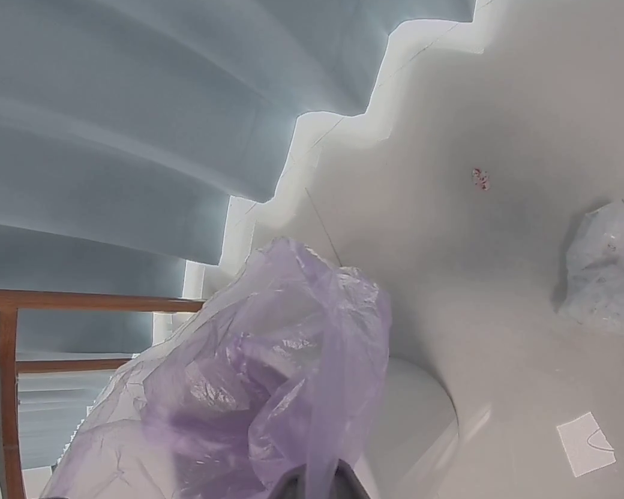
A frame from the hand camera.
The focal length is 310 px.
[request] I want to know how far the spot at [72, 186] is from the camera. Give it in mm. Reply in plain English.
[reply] In this image, the depth of the spot at [72, 186] is roughly 401 mm.
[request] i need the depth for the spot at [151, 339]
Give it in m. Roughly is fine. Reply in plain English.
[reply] From where the picture was taken, the spot at [151, 339] is about 0.79 m away.
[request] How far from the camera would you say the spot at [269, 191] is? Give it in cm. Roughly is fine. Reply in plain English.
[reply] The z-distance from the camera to the spot at [269, 191] is 52 cm.
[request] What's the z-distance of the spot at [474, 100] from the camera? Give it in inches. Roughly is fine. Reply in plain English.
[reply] The spot at [474, 100] is at a depth of 15 in.
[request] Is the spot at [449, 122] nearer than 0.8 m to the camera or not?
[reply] yes
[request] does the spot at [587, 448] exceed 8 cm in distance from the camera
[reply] yes
